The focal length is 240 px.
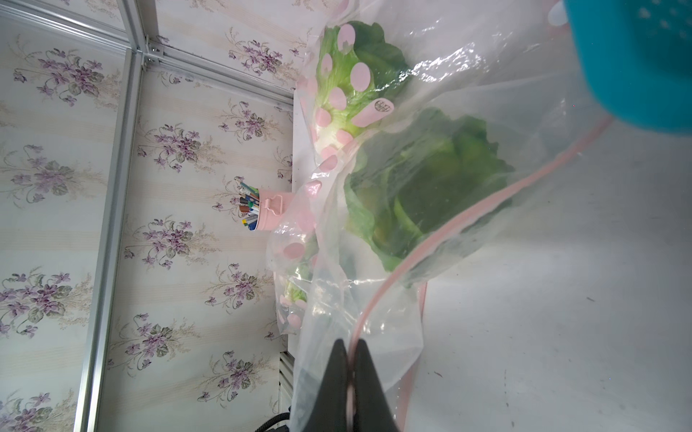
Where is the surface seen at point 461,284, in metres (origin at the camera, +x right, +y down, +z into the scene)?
(0.110, 0.064, 0.236)

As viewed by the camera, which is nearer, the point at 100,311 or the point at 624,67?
the point at 624,67

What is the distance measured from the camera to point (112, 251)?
515mm

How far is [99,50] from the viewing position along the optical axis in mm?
569

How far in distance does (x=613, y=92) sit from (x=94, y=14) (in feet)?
2.892

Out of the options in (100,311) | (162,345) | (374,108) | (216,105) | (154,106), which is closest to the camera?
(374,108)

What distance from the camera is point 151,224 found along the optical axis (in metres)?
0.587

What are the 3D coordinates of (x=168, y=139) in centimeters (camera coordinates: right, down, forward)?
(-46.6, -18.0, 62.5)

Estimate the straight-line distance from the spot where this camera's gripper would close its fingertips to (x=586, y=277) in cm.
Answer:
17.1

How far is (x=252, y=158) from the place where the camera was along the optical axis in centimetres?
73.0

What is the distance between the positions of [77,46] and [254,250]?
58.8 centimetres

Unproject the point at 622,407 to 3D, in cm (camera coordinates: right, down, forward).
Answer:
(16.3, 10.8, 14.4)

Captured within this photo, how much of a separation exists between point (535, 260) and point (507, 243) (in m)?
0.023

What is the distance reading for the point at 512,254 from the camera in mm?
200

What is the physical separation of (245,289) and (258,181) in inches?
11.50

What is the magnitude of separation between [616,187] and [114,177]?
30.97 inches

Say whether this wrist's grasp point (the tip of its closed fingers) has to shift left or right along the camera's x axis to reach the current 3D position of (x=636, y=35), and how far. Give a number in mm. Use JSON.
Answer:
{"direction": "right", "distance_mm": 97}

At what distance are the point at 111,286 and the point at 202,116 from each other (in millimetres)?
439

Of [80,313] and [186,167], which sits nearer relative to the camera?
[80,313]

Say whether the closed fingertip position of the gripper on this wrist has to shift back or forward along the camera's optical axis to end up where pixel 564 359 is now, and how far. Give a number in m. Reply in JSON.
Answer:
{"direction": "forward", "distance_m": 0.073}

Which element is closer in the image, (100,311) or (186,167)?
(100,311)

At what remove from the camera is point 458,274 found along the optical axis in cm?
23.9

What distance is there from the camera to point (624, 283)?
14.7cm

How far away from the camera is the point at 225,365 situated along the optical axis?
0.624 meters

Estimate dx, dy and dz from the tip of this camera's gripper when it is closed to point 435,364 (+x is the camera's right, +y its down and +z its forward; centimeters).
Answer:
(9.1, 9.6, 16.0)

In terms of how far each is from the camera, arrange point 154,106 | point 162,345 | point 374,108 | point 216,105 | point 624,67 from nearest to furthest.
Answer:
1. point 624,67
2. point 374,108
3. point 162,345
4. point 154,106
5. point 216,105

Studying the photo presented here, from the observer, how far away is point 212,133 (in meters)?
0.680
